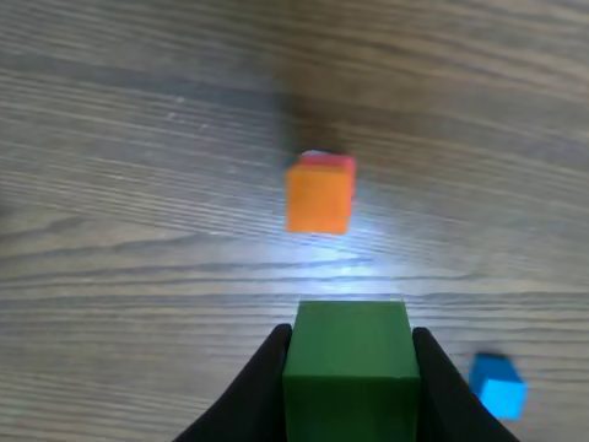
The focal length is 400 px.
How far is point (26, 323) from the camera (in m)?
0.269
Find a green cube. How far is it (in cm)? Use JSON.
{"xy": [349, 359], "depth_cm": 8.1}
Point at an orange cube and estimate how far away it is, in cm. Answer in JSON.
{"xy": [319, 200], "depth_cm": 19.1}
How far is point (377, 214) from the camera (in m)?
0.248
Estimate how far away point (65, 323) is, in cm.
26.8
